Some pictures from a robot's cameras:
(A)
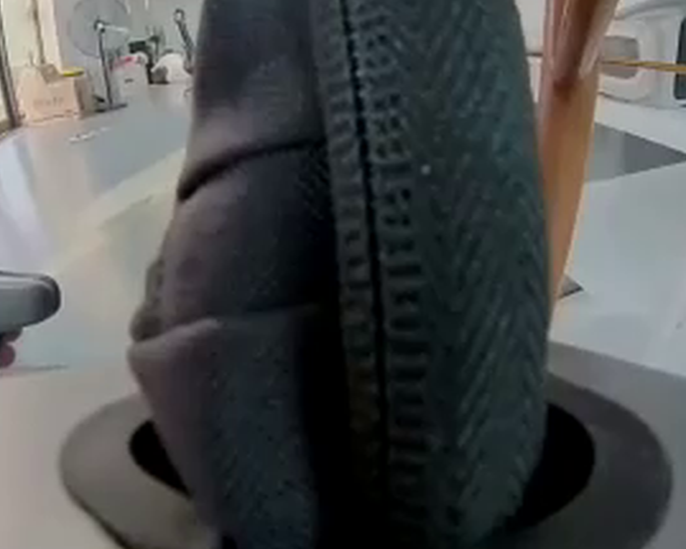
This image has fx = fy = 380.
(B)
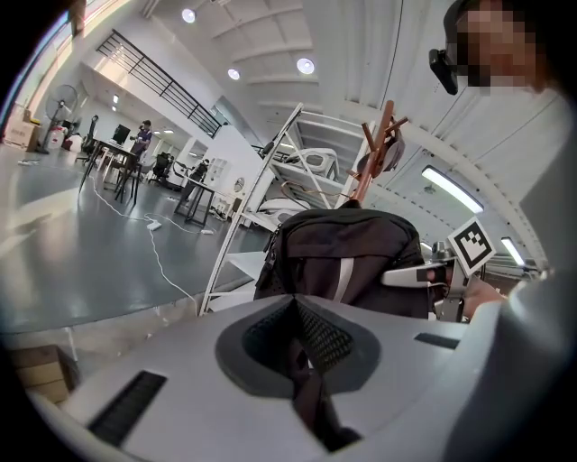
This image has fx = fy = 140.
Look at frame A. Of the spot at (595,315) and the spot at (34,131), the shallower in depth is the spot at (595,315).
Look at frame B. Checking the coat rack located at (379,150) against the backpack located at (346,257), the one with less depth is the backpack.
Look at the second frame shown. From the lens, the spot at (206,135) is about 4.7 m away.
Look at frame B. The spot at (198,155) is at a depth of 4.8 m.
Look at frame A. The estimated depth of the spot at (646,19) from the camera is 0.4 m.
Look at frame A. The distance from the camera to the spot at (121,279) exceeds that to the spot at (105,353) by 0.3 m.
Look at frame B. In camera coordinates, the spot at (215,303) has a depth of 1.0 m.
